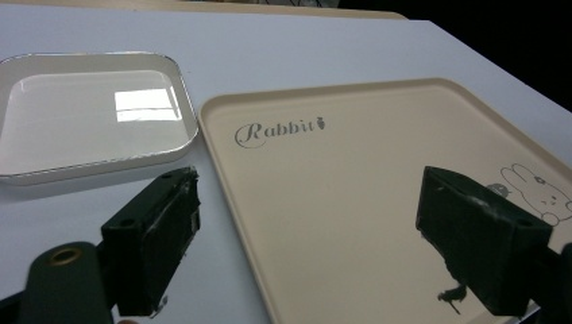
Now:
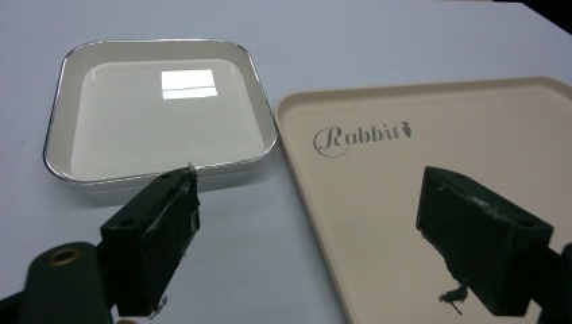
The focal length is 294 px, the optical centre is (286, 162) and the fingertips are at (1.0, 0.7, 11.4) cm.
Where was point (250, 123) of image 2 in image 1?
[176, 123]
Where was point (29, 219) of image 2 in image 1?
out of view
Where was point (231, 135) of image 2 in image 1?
[157, 133]
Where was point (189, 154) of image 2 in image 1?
[117, 150]
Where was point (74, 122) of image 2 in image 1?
[0, 127]
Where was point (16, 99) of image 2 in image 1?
out of view
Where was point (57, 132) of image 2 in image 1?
out of view
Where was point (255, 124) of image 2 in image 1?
[181, 123]
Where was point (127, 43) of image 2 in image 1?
[56, 57]
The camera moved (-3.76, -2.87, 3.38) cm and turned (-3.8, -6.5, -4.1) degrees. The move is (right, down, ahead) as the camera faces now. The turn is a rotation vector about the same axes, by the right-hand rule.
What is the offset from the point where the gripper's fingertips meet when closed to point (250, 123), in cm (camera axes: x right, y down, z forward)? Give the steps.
In image 1: (176, 123)
Lens distortion: small
Corrected for the turn = (176, 123) rotated by (3.8, 6.5, 4.1) degrees = (215, 98)
Parallax in x = 215 - 250 = -35 px
Pixels from centre = 215 - 286 = -71 px
Depth = (focal length * move right - pixels from centre * move ahead) / parallax = (294 * (-3.76) - (-71) * 3.38) / (-35) = (-1105.44 - (-239.98)) / (-35) = -865.46 / (-35) = 24.7 cm
Right of the camera = (x - centre x) * depth / focal length = (250 - 286) * 24.7 / 294 = -3.0 cm
Down from the camera = (y - centre y) * depth / focal length = (123 - 162) * 24.7 / 294 = -3.3 cm
From the fingertips = (right, down, depth) - fingertips = (-3.0, -3.3, 24.7) - (1.0, 0.7, 11.4) = (-4.0, -4.0, 13.3) cm
Between the fingers? no
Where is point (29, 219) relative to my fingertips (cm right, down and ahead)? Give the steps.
In image 1: out of view, so can't triangulate
Depth ~ 17.2 cm
Right of the camera ~ -15.2 cm
Down from the camera ~ 3.4 cm
From the fingertips = (right, down, depth) - fingertips = (-15.2, 3.4, 17.2) - (1.0, 0.7, 11.4) = (-16.2, 2.7, 5.8) cm
Between the fingers? no
